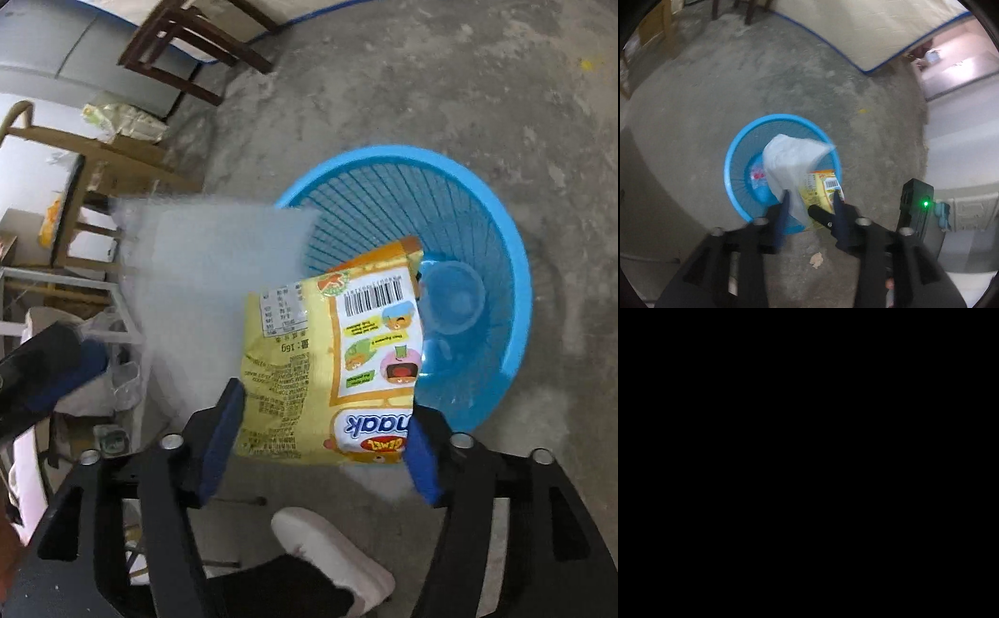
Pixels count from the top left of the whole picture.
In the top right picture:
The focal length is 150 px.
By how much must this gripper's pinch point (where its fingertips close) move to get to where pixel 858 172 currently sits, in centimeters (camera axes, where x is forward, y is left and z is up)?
(51.5, -22.9, -2.4)

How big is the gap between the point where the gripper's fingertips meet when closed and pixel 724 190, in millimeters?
377

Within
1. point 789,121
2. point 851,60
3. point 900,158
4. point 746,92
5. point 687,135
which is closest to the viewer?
point 789,121

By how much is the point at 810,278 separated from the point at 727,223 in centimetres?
40.3

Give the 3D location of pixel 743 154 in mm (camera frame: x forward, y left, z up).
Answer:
(280, 138, 9)

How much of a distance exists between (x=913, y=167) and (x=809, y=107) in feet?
3.093

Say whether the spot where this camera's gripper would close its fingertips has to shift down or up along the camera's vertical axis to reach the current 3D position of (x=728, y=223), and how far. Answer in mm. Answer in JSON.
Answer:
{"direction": "down", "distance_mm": 165}

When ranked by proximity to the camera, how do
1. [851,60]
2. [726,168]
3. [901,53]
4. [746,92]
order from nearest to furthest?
[726,168] < [746,92] < [901,53] < [851,60]

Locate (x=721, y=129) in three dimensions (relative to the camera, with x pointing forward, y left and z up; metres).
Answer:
(0.413, 0.291, 0.099)

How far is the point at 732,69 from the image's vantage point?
0.445 m

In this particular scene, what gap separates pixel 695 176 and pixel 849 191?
594 millimetres

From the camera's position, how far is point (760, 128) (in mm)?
279

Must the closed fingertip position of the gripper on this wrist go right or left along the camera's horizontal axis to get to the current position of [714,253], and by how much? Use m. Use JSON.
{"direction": "left", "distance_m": 0.049}

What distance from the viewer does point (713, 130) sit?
1.309ft

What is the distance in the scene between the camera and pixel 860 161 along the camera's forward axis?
0.658m

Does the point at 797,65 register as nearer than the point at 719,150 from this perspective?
No

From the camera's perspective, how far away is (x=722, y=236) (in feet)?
0.214

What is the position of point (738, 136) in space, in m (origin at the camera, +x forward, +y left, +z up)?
(0.240, 0.129, 0.042)

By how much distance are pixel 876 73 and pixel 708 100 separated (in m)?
1.122

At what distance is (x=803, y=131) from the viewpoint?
13.08 inches

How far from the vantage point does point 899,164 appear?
2.744 ft

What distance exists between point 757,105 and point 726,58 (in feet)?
0.974

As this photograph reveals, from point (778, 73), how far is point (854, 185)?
59.3 cm

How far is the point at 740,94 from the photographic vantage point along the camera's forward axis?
17.88 inches

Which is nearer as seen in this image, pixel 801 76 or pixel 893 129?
pixel 801 76

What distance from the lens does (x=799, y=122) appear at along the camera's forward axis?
1.041 feet
